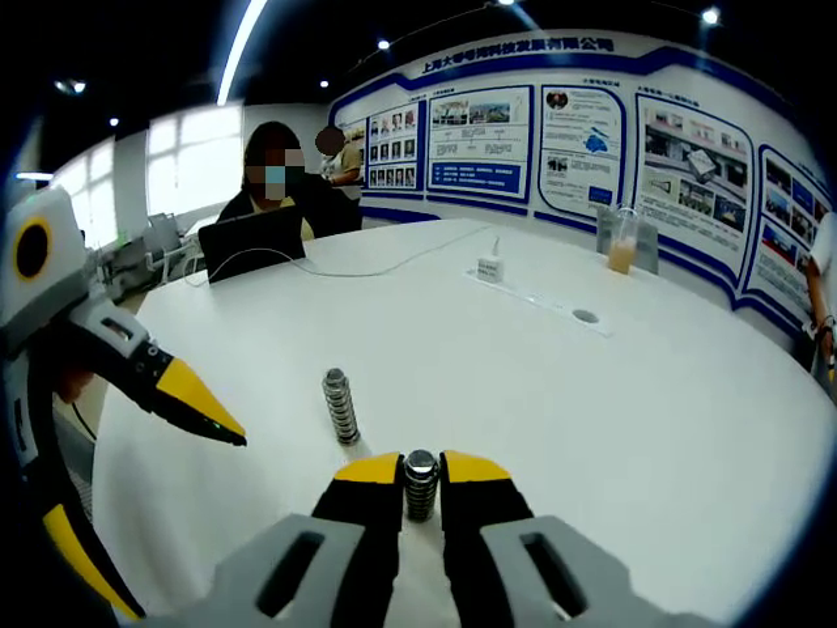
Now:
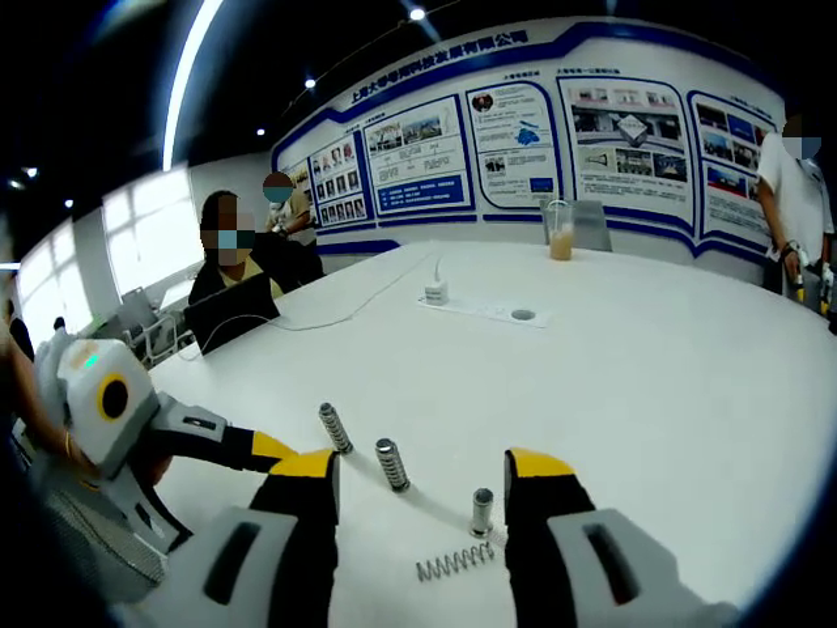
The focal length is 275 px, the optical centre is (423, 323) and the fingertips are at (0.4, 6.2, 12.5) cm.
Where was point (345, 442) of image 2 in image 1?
[351, 430]
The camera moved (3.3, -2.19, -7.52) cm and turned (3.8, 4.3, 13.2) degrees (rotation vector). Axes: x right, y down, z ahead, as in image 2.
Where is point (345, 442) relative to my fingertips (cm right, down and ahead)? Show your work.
In image 1: (351, 430)
Lens distortion: too large to triangulate
Depth by eye ~ 23.4 cm
Right of the camera ~ -7.3 cm
Down from the camera ~ 11.2 cm
From the fingertips = (right, down, depth) - fingertips = (-7.3, 11.2, 23.4) - (0.4, 6.2, 12.5) = (-7.7, 5.0, 10.9) cm
Between the fingers? no
